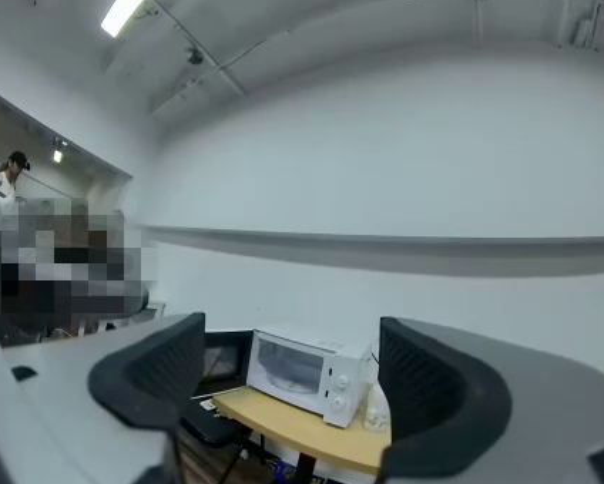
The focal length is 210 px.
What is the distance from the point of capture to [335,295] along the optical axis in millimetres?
1219

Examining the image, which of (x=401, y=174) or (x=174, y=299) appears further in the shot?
(x=174, y=299)

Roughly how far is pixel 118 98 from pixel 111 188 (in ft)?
4.758

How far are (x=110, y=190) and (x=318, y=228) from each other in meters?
3.593

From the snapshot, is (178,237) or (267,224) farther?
(178,237)

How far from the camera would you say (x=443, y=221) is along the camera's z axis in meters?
0.922

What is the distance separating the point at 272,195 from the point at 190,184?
1.116 meters

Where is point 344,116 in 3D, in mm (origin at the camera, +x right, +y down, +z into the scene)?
(309, -884, 1354)

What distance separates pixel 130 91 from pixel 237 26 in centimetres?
200.1

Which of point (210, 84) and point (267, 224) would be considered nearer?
point (267, 224)

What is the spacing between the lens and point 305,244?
1391 mm

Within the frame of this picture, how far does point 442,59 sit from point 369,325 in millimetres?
1911

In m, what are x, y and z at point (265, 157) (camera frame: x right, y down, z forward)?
(-0.281, -0.659, 1.570)

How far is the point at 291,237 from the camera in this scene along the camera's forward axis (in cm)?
136.9

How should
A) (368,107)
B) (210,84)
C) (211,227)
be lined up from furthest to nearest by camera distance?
(210,84) > (211,227) > (368,107)

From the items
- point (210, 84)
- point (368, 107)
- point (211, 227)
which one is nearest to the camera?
point (368, 107)

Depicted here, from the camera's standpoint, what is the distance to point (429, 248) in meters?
1.065

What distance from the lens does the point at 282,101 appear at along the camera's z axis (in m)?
1.709

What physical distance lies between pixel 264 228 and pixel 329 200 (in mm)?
460

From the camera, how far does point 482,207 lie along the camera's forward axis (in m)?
0.850

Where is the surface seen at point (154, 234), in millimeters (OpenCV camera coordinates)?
(-1744, -61, 2224)

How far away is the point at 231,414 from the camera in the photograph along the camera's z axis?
1.992ft

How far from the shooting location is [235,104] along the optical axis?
2076 mm
